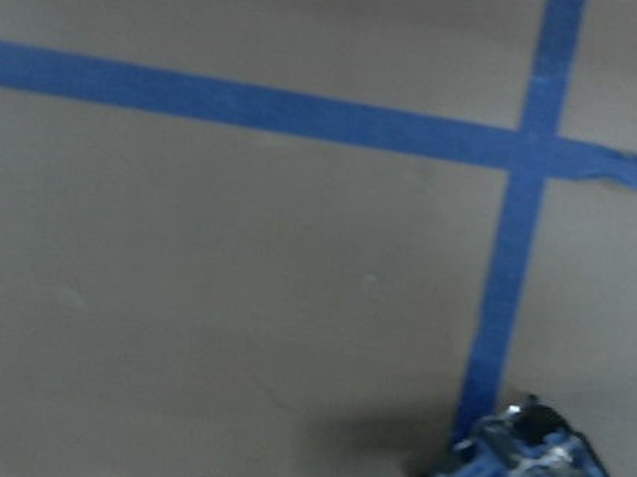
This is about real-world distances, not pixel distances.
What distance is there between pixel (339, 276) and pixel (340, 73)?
Estimated: 4.9 cm.
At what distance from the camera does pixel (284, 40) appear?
That's 16.1 cm.
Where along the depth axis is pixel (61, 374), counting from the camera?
It's 16.8 cm away.
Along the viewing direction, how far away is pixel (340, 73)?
Somewhere near 16.2 cm.
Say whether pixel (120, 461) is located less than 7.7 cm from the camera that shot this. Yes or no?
no
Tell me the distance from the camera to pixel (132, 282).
That's 16.6 cm.
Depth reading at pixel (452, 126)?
The depth is 16.5 cm.
